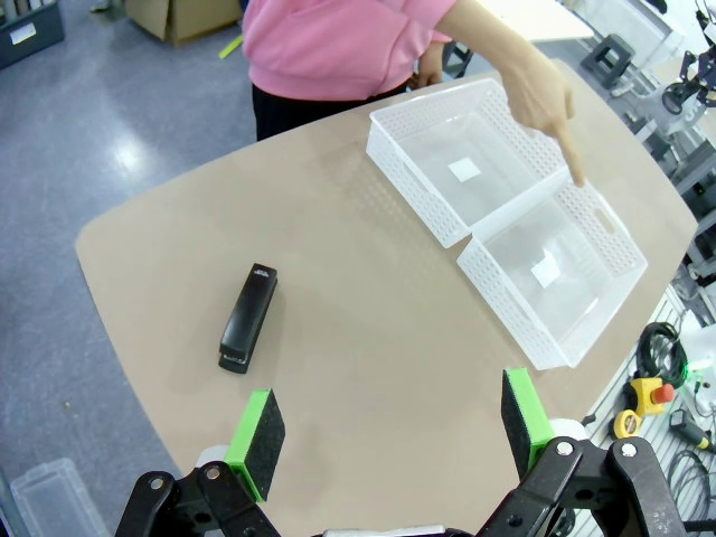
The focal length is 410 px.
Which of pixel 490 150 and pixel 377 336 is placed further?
pixel 490 150

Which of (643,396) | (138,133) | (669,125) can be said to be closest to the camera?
(669,125)

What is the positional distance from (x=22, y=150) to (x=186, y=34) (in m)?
1.055

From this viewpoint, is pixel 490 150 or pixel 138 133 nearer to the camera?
pixel 490 150

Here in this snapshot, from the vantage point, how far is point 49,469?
37.44 inches

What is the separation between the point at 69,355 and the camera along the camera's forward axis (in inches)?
44.65

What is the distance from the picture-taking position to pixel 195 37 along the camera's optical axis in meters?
1.904

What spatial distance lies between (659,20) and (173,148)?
3993 millimetres

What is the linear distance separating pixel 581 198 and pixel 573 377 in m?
0.302

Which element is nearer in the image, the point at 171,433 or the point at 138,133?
the point at 171,433

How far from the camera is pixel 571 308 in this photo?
57.2 centimetres

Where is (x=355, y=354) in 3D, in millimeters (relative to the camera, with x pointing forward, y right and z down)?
(467, -4, 93)

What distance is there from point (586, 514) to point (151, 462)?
119.8 centimetres

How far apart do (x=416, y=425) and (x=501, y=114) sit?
545mm

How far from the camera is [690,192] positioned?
1.970 meters

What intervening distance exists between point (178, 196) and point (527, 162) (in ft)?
1.893

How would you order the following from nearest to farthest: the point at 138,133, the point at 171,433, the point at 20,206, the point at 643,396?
the point at 171,433 → the point at 643,396 → the point at 20,206 → the point at 138,133

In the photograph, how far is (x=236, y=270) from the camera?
18.66 inches

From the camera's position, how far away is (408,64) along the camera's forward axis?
28.97 inches

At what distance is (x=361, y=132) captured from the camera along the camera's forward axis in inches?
24.03

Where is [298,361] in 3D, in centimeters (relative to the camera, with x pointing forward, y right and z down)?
(44.8, -6.9, 9.8)

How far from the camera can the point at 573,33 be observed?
1.075m

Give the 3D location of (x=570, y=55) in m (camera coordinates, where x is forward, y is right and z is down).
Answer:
(2.839, 1.841, -1.913)
